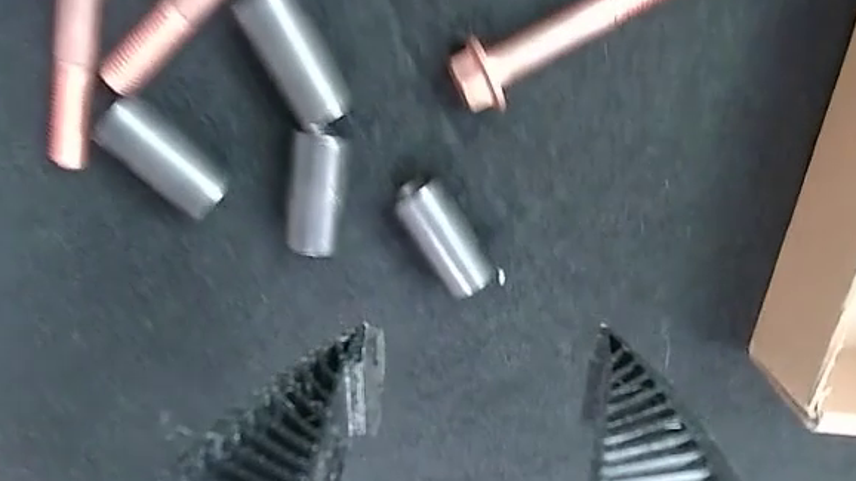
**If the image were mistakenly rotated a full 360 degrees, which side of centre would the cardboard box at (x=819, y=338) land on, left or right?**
right

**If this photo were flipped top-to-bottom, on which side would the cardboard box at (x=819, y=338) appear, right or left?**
right

